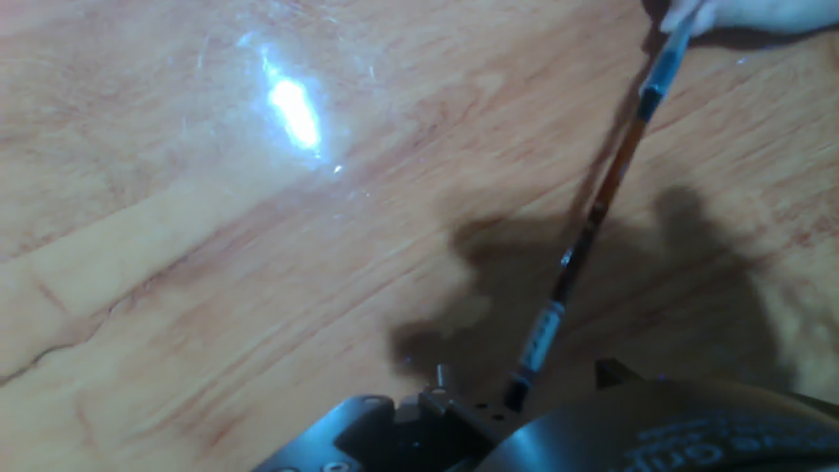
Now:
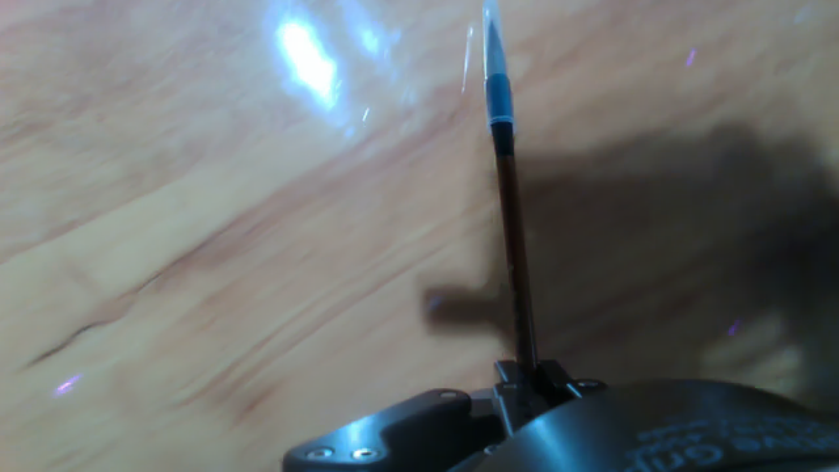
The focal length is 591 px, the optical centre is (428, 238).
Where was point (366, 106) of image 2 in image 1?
[348, 120]
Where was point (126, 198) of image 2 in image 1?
[102, 211]
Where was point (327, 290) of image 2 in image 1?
[306, 307]
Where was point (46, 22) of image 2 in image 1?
[36, 37]
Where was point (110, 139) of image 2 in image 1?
[91, 151]
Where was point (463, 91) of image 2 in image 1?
[444, 104]
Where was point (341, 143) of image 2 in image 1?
[324, 157]
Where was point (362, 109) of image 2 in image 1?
[344, 123]
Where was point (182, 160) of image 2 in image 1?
[163, 173]
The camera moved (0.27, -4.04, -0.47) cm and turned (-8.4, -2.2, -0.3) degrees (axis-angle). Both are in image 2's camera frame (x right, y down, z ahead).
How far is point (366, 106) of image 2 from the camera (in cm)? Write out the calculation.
In image 1: (348, 120)
Lens distortion: small
Corrected for the turn = (348, 120) rotated by (8.4, 2.2, 0.3) degrees = (369, 27)
Shift in y = 27 − 106 = -79 px
Pixels from centre = 27 − 238 = -211 px
Depth = (focal length × move down − pixels from centre × move ahead) / shift = (591 × (-4.04) − (-211) × (-0.47)) / (-79) = (-2387.64 − 99.17) / (-79) = -2486.81 / (-79) = 31.5 cm
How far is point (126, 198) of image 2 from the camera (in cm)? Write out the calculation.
In image 1: (102, 211)
Lens distortion: small
Corrected for the turn = (102, 211) rotated by (8.4, 2.2, 0.3) degrees = (126, 123)
Shift in y = 123 − 198 = -75 px
Pixels from centre = 123 − 238 = -115 px
Depth = (focal length × move down − pixels from centre × move ahead) / shift = (591 × (-4.04) − (-115) × (-0.47)) / (-75) = (-2387.64 − 54.05) / (-75) = -2441.69 / (-75) = 32.6 cm
